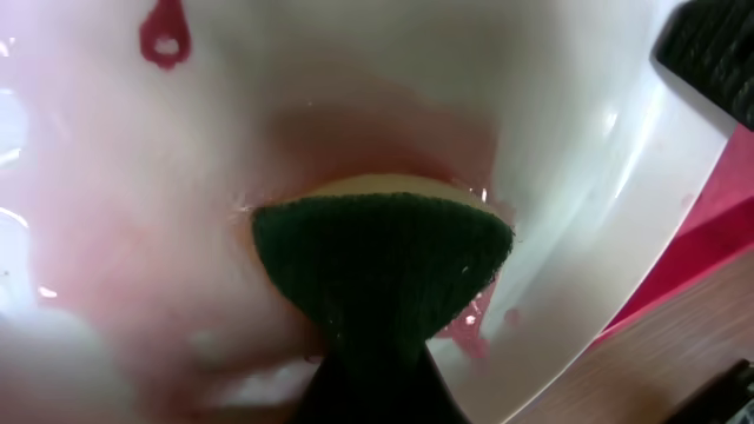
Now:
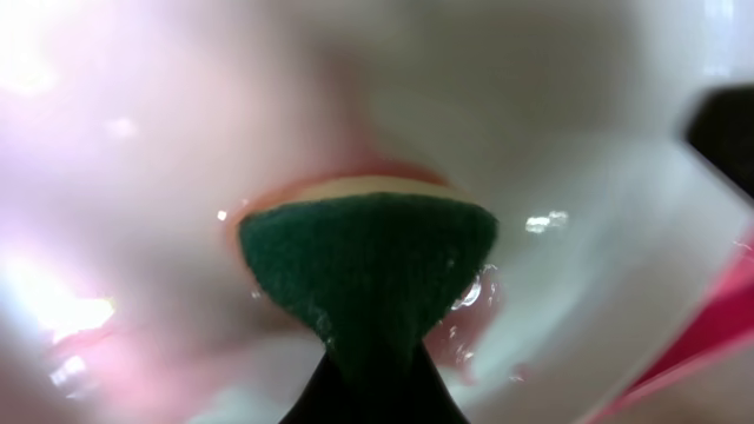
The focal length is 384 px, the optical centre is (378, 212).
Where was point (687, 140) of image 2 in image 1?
moved
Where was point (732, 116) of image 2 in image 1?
moved
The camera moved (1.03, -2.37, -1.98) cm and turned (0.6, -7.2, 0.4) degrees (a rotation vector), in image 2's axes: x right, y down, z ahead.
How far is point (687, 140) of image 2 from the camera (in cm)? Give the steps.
Same point in image 1: it moved, so can't triangulate
Estimated depth ≈ 9.7 cm
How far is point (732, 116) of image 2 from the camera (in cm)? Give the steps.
Same point in image 1: it moved, so can't triangulate
Estimated depth ≈ 8.9 cm
